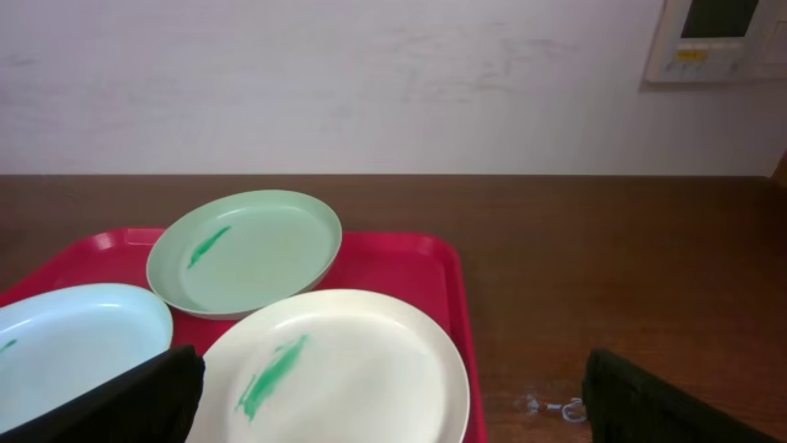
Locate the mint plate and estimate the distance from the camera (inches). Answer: (246, 251), 17.1 inches
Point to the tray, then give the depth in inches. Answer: (418, 266), 16.3 inches
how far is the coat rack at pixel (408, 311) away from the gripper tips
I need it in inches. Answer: coat rack not visible
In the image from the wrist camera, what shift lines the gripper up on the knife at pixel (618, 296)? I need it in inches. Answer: not in view
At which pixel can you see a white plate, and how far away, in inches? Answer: (338, 368), 11.8 inches
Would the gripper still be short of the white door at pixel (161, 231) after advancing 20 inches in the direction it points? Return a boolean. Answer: not found
